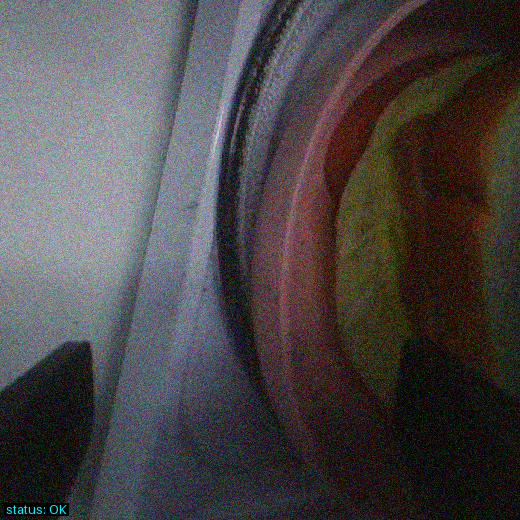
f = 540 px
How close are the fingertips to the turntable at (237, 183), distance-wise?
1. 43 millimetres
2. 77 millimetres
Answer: 2.
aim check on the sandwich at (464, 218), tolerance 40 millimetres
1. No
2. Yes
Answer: 1.
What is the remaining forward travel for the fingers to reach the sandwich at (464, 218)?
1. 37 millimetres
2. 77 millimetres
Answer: 2.
